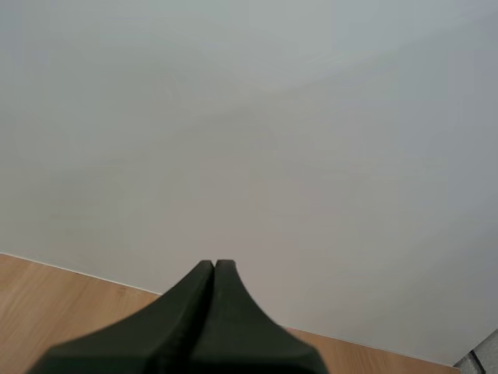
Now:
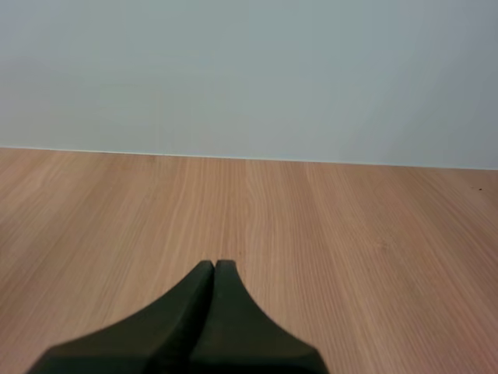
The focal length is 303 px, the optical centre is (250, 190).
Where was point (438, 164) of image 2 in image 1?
[387, 346]
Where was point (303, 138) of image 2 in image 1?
[267, 303]
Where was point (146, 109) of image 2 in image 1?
[127, 252]
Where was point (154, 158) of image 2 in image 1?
[124, 289]
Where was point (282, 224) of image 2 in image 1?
out of view
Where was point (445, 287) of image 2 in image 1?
out of view
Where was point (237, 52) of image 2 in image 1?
[220, 235]
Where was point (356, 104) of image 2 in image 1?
[321, 291]
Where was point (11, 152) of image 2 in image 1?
out of view
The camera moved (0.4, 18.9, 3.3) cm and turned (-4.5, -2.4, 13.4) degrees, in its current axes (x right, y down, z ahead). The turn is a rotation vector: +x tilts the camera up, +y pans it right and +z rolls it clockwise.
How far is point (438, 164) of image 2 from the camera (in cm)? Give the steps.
Same point in image 1: (387, 346)
Lens distortion: small
Without the rotation = (387, 346) rotated by (4.5, 2.4, -13.4) degrees = (427, 284)
Disparity in y = 284 − 164 = 120 px
Pixels from centre = 284 − 190 = 94 px
Depth = (focal length × move down − pixels from centre × move ahead) / disparity = (303 × 18.9 − 94 × 3.3) / 120 = (5726.7 − 310.2) / 120 = 5416.5 / 120 = 45.1 cm
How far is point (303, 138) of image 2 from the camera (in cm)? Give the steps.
Same point in image 1: (267, 303)
Lens distortion: small
Without the rotation = (267, 303) rotated by (4.5, 2.4, -13.4) degrees = (302, 269)
Disparity in y = 269 − 138 = 131 px
Pixels from centre = 269 − 190 = 79 px
Depth = (focal length × move down − pixels from centre × move ahead) / disparity = (303 × 18.9 − 79 × 3.3) / 131 = (5726.7 − 260.7) / 131 = 5466 / 131 = 41.7 cm
